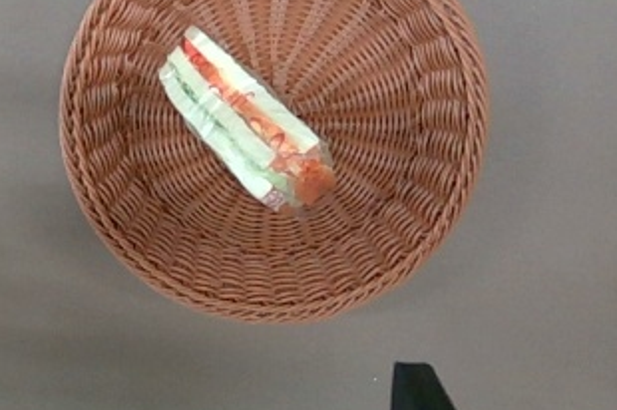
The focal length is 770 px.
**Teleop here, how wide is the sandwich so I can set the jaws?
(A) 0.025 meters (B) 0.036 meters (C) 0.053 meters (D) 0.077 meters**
(C)

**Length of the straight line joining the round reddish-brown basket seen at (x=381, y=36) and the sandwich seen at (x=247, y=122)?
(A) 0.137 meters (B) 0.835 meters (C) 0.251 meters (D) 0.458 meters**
(A)

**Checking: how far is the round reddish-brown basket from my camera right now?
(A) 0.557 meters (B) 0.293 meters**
(A)

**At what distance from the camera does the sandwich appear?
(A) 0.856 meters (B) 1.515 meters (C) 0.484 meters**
(C)

